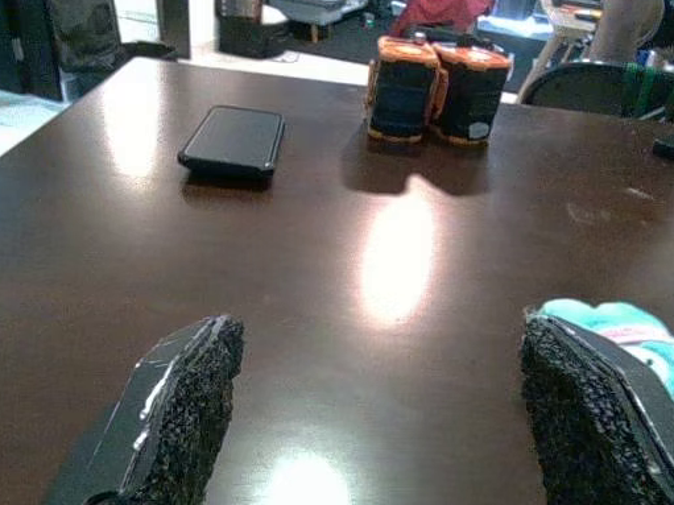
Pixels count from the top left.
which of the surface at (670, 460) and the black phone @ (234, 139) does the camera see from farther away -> The black phone @ (234, 139)
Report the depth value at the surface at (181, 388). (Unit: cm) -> 8.1 centimeters
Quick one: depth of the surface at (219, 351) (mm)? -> 99 millimeters
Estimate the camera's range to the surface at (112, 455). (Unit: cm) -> 6.7 centimeters
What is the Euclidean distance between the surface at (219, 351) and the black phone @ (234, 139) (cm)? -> 37.7 centimeters
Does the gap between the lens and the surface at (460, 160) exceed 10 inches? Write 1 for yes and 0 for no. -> 1
